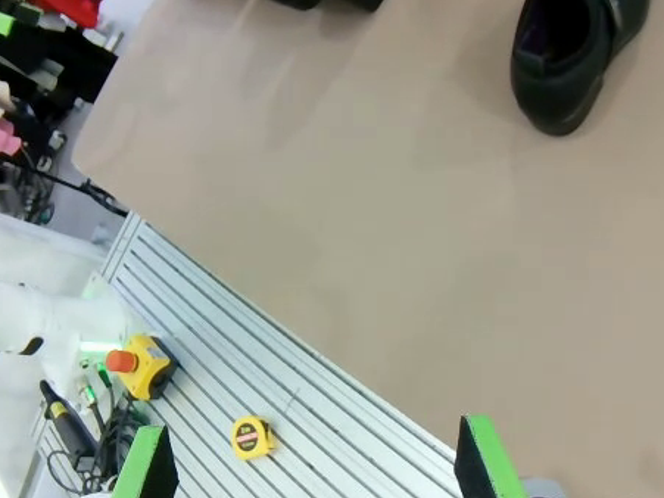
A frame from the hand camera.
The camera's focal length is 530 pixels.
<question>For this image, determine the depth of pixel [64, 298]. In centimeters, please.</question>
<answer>~83 cm.</answer>
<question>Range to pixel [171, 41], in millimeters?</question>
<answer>~829 mm.</answer>
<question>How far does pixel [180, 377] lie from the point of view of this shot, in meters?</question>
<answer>~0.82 m.</answer>
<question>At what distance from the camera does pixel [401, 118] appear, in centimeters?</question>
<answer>~56 cm.</answer>
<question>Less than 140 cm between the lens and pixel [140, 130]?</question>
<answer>Yes.</answer>
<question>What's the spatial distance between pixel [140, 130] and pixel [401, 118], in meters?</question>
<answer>~0.46 m.</answer>
